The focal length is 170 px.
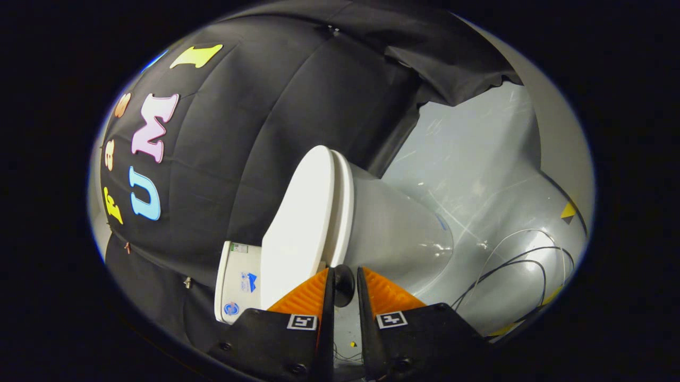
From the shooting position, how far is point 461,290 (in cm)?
30.0

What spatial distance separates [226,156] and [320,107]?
48.7cm

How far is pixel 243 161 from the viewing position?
0.639m

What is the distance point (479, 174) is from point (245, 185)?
0.929m

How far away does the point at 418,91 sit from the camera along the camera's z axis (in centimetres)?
75.0

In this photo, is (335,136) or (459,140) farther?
(335,136)

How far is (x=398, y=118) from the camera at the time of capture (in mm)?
874

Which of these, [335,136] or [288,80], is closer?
[288,80]

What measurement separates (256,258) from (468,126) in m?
1.046

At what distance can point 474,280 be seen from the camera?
287mm

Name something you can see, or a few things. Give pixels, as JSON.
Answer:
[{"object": "small dark knob", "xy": [343, 284]}, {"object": "toilet lid", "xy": [300, 223]}, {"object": "toilet bowl", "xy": [398, 228]}]

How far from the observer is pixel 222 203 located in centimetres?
66.5

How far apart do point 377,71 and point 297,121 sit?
54.2cm

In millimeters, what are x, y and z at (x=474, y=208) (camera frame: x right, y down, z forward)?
(382, 51, 395)

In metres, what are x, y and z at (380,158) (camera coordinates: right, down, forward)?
(0.202, -0.223, 0.940)

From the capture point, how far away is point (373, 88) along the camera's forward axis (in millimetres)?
723

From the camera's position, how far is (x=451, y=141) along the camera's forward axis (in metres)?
0.567
